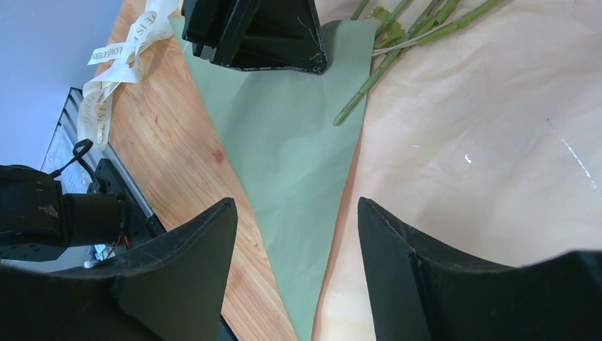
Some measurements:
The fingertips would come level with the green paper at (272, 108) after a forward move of 14 centimeters.
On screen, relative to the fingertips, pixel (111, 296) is lower.
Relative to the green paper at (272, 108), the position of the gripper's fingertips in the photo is lower.
